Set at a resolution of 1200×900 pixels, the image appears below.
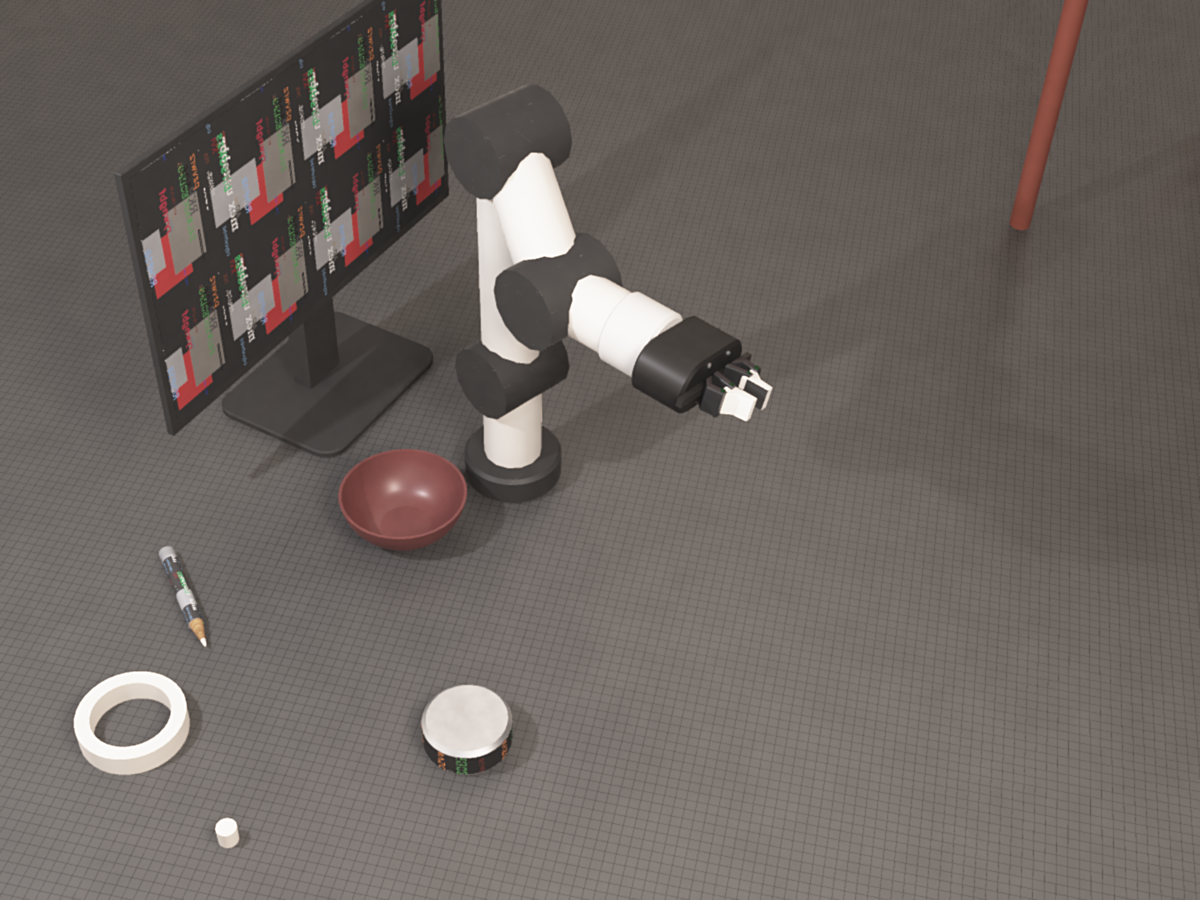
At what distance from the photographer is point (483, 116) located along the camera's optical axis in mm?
1470

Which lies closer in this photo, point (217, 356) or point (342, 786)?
point (342, 786)

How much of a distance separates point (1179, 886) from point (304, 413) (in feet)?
3.430

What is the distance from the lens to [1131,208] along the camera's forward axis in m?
2.225

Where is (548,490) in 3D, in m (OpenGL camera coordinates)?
(-0.057, -0.045, -1.776)

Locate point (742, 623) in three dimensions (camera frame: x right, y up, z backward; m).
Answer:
(0.146, -0.178, -1.651)

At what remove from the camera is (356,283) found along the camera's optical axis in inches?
80.59

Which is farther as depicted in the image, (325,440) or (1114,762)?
(325,440)

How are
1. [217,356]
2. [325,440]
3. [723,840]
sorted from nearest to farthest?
[723,840], [217,356], [325,440]

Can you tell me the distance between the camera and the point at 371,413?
185.3 centimetres

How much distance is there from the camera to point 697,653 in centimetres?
162.1

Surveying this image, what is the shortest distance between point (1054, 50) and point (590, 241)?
830 mm

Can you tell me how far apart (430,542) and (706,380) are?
415 mm

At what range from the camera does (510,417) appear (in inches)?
67.23

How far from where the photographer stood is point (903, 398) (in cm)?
191.7

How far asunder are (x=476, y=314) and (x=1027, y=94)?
984 mm

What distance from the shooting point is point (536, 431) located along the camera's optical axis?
174.2 centimetres
